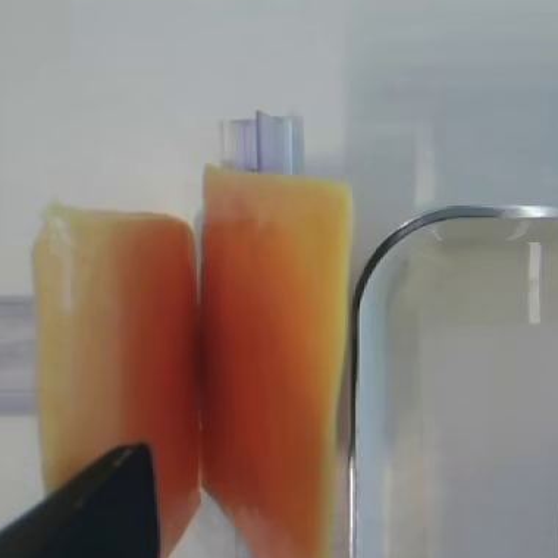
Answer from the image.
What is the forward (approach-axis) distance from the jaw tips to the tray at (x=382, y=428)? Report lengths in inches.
3.3 inches more.
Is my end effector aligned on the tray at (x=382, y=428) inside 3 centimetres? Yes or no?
No
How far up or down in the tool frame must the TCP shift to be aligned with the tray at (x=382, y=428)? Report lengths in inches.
Shift 1.7 inches down.
